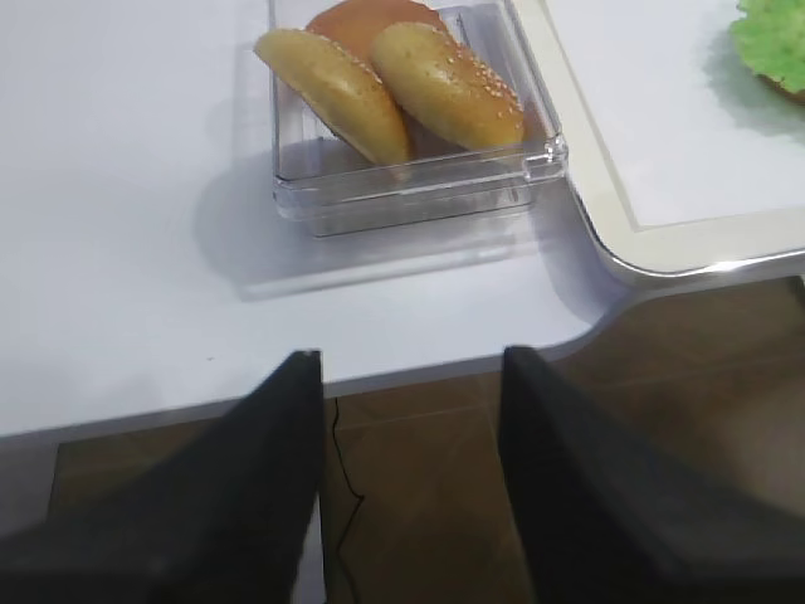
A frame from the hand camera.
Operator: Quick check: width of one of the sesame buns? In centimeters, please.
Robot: around 4.3 centimeters
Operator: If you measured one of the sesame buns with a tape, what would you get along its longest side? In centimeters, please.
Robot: around 8.2 centimeters
